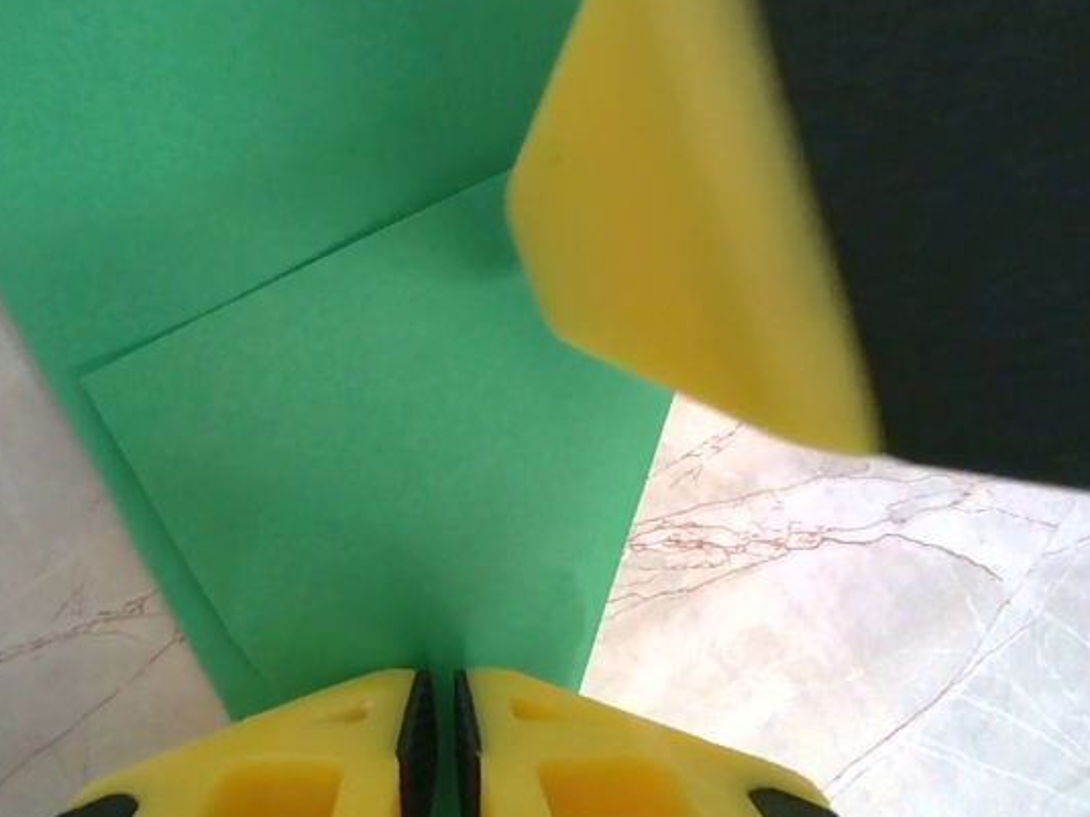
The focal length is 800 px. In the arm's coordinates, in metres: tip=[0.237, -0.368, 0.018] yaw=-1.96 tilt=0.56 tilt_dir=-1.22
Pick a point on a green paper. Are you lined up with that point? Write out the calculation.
Green paper: pixel (361, 426)
Going straight down, the gripper lands at: (433, 705)
Error right in the picture ≈ -0.009 m
Error up in the picture ≈ 0.033 m
Picture right, in the arm's axes = (cos(yaw), sin(yaw)) = (cos(-1.96), sin(-1.96)) = (-0.379, -0.925)
Picture up, in the arm's axes = (-sin(yaw), cos(yaw)) = (0.925, -0.379)
Move = error right × picture right + error up × picture up = -0.009 × (-0.379, -0.925) + 0.033 × (0.925, -0.379) = (0.034, -0.004) m
New position = tip + move = (0.237, -0.368) + (0.034, -0.004) = (0.271, -0.372) m
Length of the move = √(0.034² + (-0.004)²) = 0.034 m
Lined up (within 0.02 m)? 0.034 ≥ 0.02, so no
